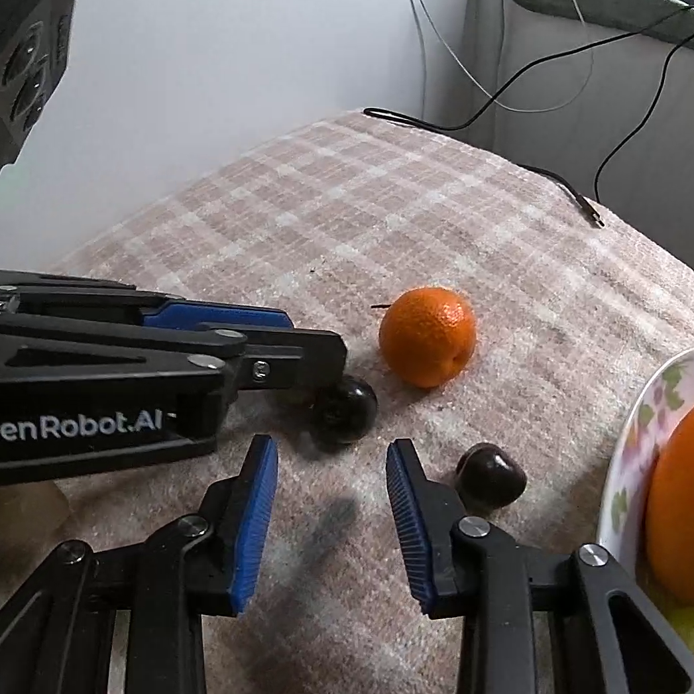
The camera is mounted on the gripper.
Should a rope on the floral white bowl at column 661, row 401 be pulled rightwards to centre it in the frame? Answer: no
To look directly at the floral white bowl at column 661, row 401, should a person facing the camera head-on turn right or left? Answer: left
